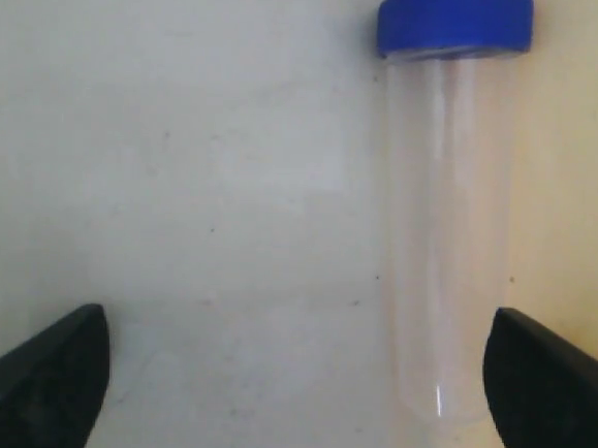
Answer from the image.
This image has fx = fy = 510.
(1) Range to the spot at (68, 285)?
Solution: 12.6 cm
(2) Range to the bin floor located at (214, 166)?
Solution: 12.6 cm
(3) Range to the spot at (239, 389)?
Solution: 14.1 cm
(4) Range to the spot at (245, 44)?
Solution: 12.0 cm
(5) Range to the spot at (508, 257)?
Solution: 14.1 cm
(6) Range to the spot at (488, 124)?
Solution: 13.3 cm
